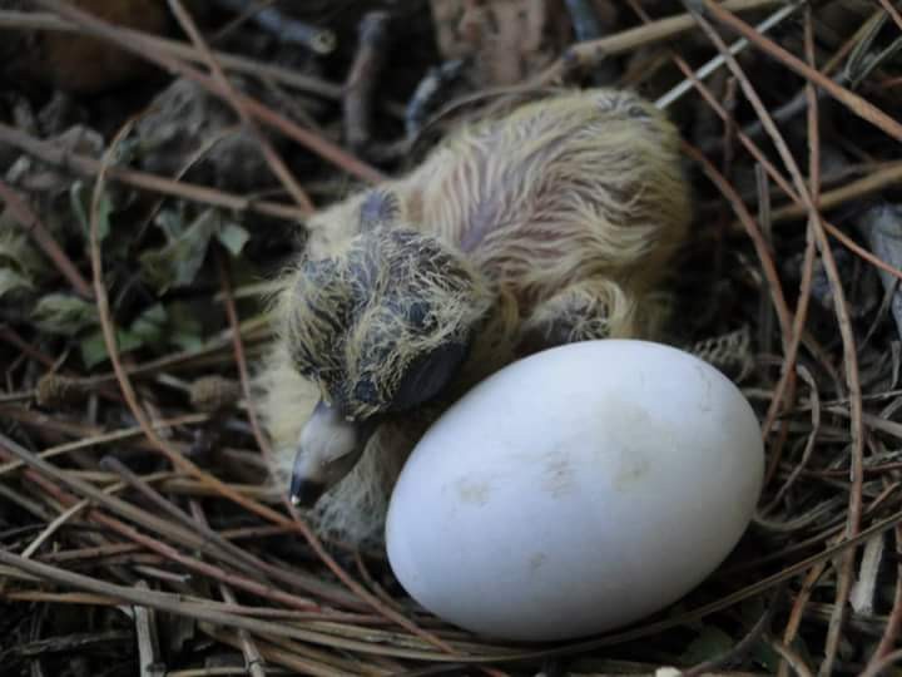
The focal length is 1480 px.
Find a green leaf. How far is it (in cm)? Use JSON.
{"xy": [181, 255], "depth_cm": 14.5}
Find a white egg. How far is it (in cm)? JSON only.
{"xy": [578, 490], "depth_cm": 10.6}
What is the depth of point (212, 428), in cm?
13.8
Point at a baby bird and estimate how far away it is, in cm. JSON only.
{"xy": [464, 285], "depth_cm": 12.0}
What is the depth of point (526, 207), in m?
0.132
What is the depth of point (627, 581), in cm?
10.7
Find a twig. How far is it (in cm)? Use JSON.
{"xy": [839, 312], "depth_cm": 12.2}
